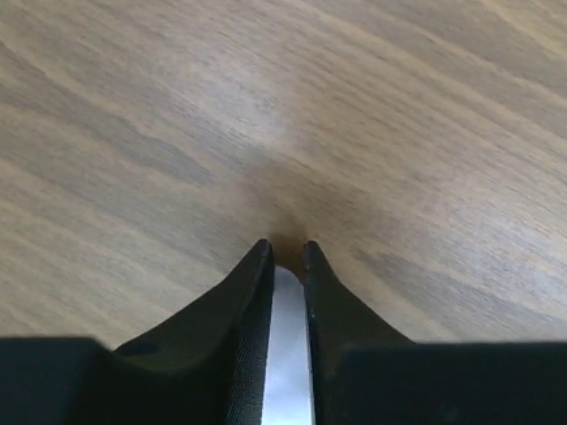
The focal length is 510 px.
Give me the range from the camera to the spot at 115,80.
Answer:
That's 14.8 centimeters.
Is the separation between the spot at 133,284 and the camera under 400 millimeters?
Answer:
Yes.
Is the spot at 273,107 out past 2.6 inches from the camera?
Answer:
Yes.
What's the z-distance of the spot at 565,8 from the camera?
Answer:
The spot at 565,8 sits about 13.3 centimeters away.
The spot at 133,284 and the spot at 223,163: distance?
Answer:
About 4.7 centimeters, straight-line.
